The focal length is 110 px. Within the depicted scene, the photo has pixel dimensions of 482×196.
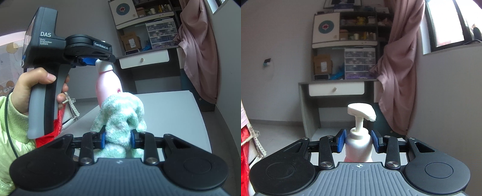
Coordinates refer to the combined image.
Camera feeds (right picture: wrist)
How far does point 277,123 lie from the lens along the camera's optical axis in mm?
1591

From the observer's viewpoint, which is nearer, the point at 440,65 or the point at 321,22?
the point at 440,65

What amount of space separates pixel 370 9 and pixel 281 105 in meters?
2.126

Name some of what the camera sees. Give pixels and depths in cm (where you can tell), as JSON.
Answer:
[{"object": "pink curtain", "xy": [400, 67]}, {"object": "grey desk", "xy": [337, 90], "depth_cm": 128.0}]

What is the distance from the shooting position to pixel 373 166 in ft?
0.215

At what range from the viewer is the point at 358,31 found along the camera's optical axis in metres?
1.587

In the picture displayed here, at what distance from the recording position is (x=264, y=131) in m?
1.322

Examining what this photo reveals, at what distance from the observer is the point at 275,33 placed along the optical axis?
4.240 feet

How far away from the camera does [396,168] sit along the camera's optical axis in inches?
2.46

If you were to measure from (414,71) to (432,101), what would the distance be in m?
0.464

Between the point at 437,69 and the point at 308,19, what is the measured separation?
1.922 meters

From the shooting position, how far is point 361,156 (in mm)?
105

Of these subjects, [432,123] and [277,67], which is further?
[277,67]

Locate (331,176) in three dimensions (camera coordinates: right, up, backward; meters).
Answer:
(-0.017, -0.043, -0.058)

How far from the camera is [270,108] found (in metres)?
1.549

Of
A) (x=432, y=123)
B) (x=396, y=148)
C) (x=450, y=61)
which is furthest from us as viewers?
(x=432, y=123)

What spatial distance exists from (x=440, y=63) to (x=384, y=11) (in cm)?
143.0

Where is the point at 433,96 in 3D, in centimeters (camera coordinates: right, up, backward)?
(62.9, 6.7, -86.0)
